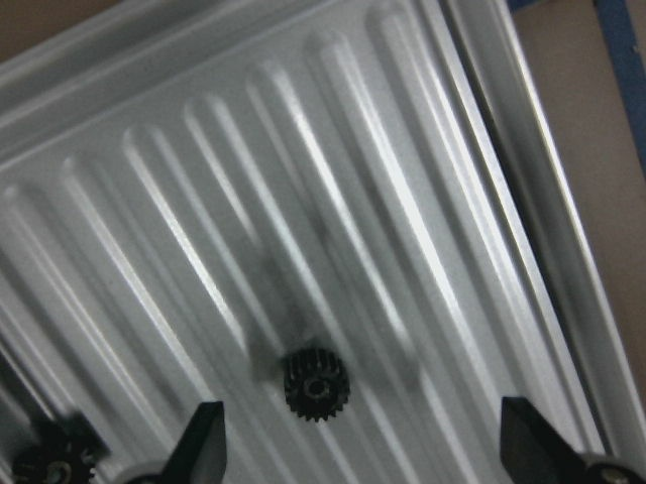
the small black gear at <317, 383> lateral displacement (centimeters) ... left 1.4
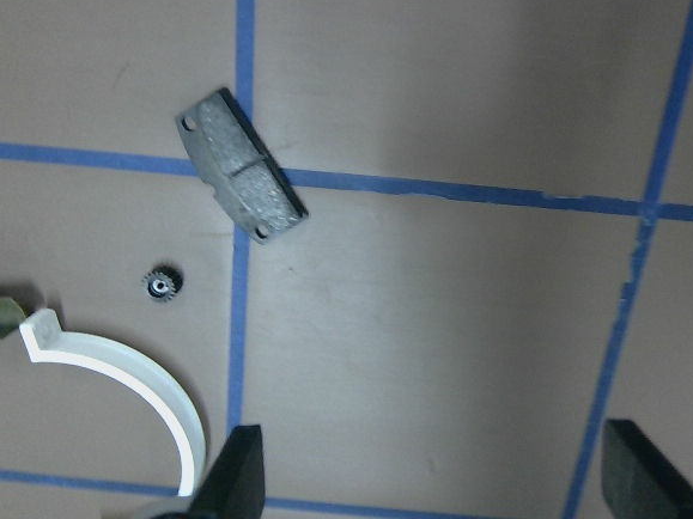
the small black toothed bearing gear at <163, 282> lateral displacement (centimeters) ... left 15.1
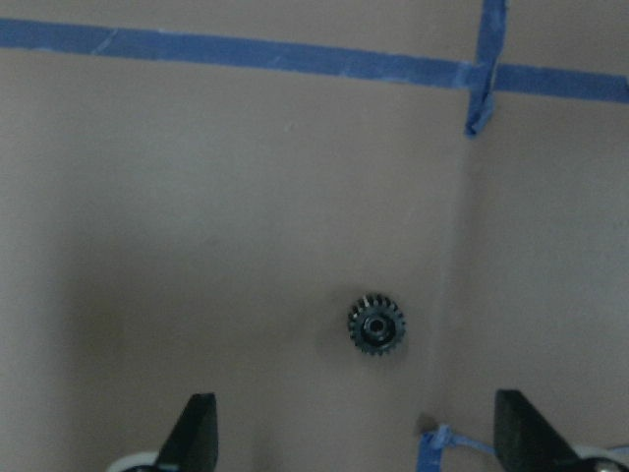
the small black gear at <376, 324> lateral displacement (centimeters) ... right 1.1
